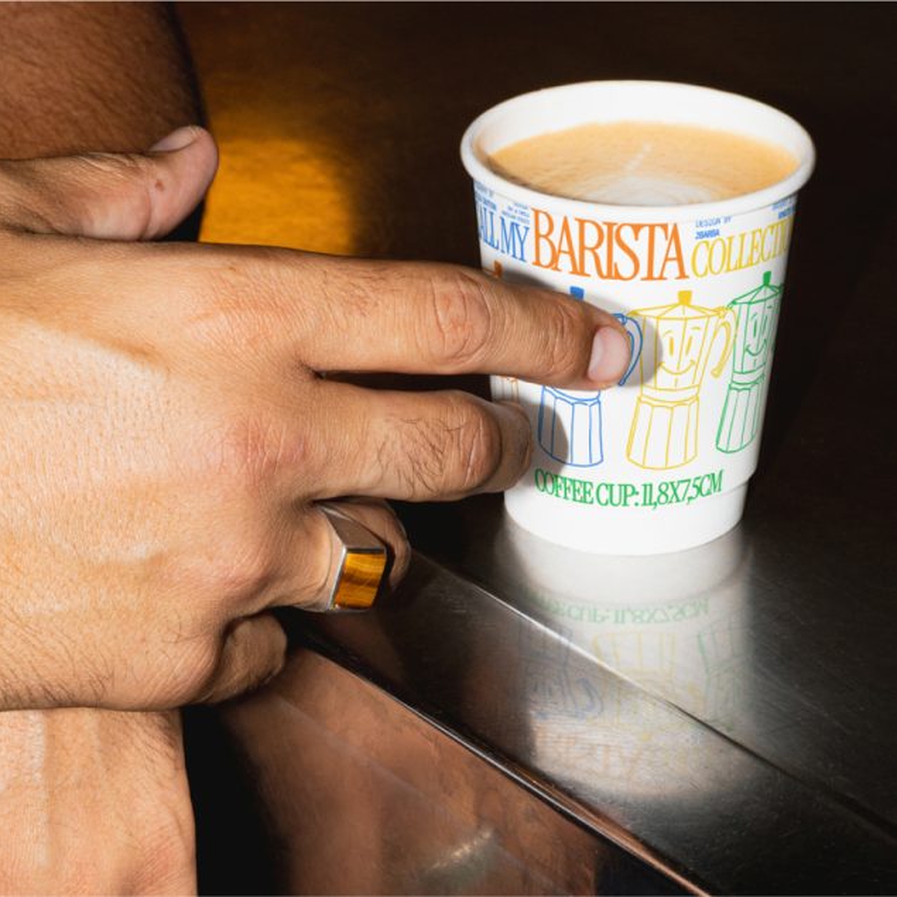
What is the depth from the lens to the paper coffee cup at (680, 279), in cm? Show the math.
Opposite edges: (635, 79), (635, 556)
Actual span across the view ≈ 10.7 cm
Span in pixels = 556 - 79 = 477 px
Focal length ≈ 3210 px
Depth = focal length · actual span / span in pixels = 3210 · 10.7 / 477 = 72.0 cm
